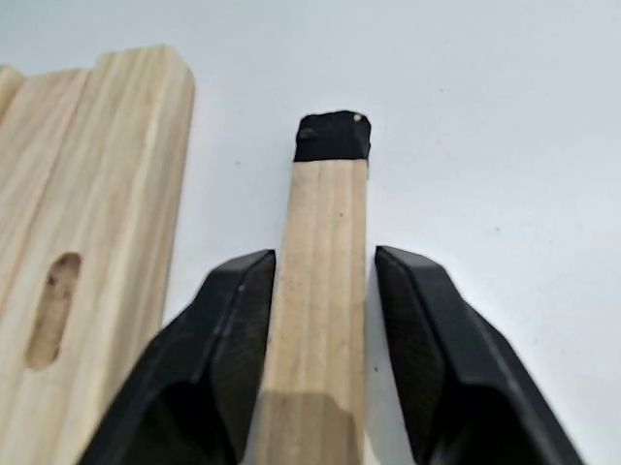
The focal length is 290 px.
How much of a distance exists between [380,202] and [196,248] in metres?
0.07

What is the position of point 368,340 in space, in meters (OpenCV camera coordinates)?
(0.018, 0.031, 0.097)

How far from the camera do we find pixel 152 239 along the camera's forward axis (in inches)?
4.17

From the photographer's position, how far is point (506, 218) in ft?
0.34

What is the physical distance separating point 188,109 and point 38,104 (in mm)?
65

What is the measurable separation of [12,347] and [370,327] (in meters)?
0.11

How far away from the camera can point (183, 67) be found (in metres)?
0.14

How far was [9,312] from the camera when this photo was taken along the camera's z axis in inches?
3.60

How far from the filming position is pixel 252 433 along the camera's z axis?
3.00 inches

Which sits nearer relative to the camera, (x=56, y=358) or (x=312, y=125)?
(x=56, y=358)

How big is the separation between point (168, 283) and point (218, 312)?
2.29 inches

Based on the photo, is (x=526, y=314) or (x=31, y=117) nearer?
(x=526, y=314)

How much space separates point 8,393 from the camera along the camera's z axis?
0.266 ft

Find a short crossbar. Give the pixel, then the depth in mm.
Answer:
(326, 218), 98 mm

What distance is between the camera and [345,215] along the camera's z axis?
9.7cm

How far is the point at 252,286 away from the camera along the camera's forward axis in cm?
7.9

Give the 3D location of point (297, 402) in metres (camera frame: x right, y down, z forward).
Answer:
(-0.005, 0.041, 0.077)
